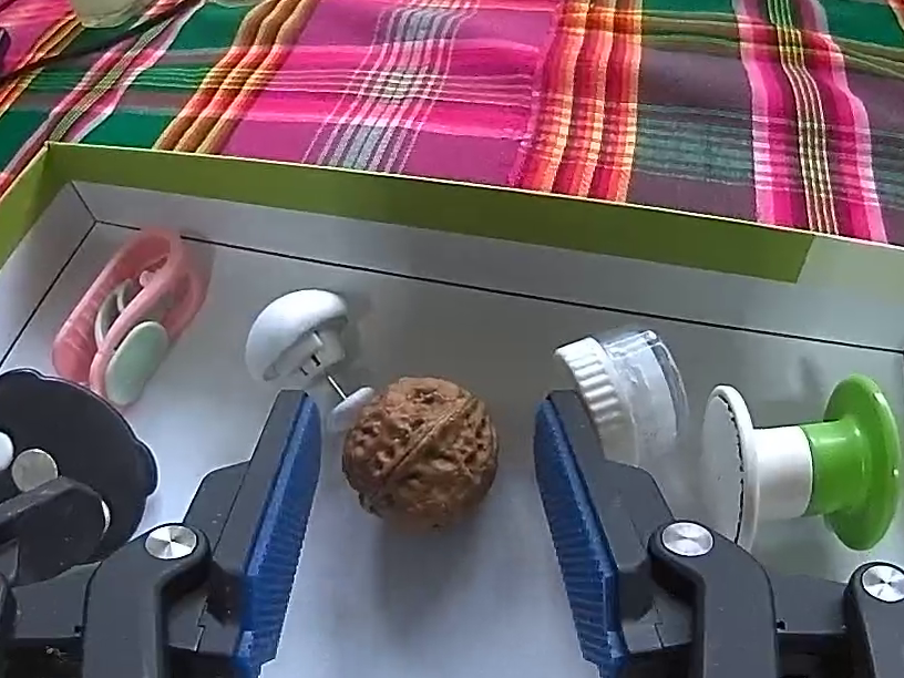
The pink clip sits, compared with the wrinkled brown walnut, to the left in the photo.
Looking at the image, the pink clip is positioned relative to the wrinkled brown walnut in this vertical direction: up.
